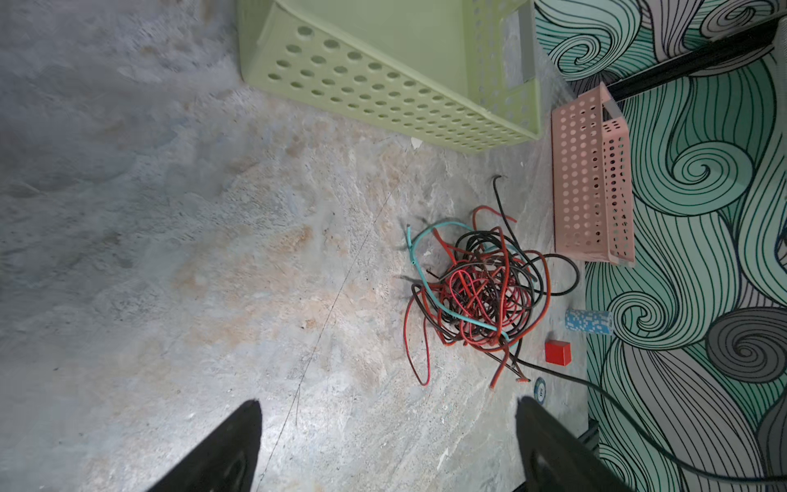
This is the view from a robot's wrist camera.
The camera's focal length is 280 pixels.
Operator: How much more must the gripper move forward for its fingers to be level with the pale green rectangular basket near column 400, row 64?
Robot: 5.2 in
